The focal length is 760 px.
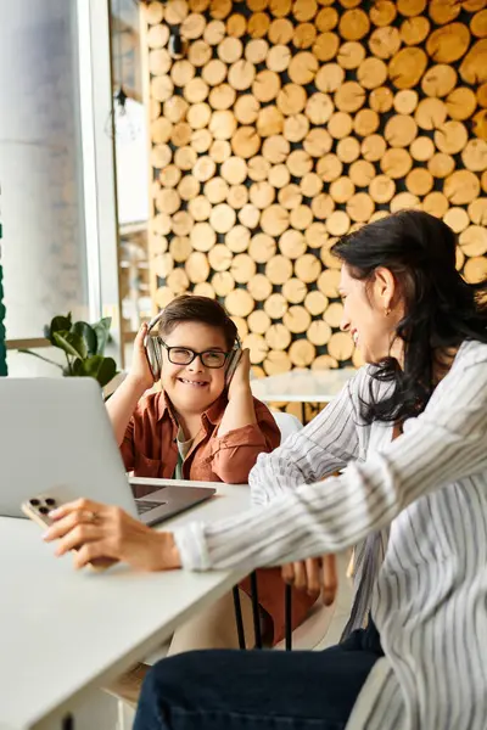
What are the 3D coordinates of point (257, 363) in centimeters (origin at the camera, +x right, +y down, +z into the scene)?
(8, -1, 429)

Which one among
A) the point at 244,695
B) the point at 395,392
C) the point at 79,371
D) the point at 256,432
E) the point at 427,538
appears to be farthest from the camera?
the point at 79,371

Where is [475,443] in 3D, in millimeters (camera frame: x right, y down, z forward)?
(289, 98, 950)

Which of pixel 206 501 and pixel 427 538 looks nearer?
pixel 427 538

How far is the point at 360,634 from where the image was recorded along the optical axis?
3.58ft

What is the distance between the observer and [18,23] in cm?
343

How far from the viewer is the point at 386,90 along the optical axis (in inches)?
154

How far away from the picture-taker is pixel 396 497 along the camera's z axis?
2.96 ft

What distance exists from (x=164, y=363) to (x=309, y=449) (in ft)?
1.47

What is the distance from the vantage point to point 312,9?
4000 millimetres

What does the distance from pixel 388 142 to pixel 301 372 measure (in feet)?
4.18

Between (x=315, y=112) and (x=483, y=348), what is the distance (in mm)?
3308

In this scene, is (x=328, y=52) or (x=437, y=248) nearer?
(x=437, y=248)

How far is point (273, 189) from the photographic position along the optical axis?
13.6 feet

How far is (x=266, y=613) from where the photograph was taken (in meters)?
1.35

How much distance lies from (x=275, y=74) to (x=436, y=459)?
142 inches

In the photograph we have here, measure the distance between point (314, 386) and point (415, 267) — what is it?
231cm

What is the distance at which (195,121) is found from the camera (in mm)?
4328

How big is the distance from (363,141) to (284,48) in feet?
2.22

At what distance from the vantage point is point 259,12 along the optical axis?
412 centimetres

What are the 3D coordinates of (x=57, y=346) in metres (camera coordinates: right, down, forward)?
(-0.71, -0.07, 2.91)

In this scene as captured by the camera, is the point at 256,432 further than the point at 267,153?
No

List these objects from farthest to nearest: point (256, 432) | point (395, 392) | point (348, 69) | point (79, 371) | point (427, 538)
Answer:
point (348, 69)
point (79, 371)
point (256, 432)
point (395, 392)
point (427, 538)
